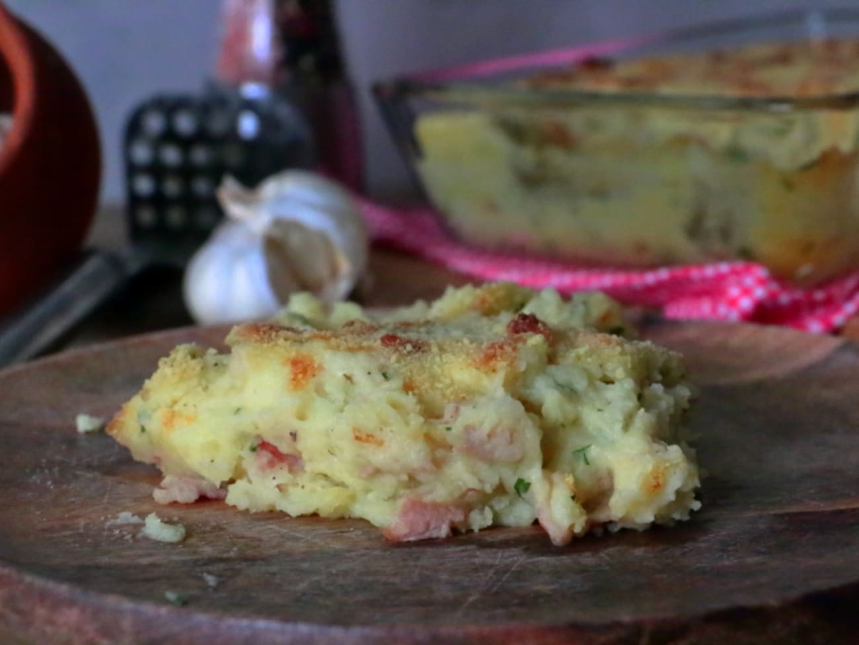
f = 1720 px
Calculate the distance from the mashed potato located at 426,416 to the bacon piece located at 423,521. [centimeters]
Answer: 2.3 centimeters.
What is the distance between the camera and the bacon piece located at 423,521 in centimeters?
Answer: 36.7 centimeters.
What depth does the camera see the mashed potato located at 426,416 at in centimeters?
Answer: 37.3 centimeters.
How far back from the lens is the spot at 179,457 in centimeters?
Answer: 38.7 centimeters.
